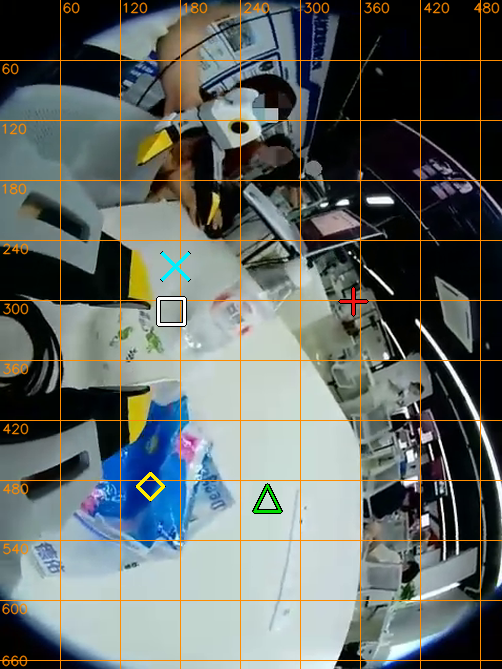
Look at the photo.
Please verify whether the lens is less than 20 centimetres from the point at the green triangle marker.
no
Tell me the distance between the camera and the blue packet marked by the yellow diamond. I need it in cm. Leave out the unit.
11.9
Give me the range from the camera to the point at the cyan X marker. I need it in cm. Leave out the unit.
34.5
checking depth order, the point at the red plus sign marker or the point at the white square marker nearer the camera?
point at the white square marker
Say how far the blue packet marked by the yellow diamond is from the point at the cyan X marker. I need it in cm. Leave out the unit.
32.2
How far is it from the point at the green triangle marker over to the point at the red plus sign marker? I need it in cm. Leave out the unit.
520.2
